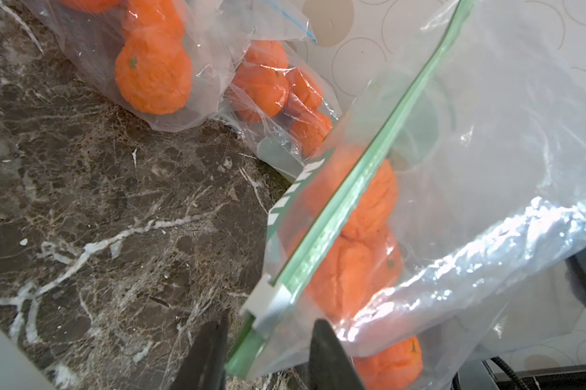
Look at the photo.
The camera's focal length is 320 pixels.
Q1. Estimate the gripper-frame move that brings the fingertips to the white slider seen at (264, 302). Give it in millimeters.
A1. Left 0 mm, up 12 mm, forward 1 mm.

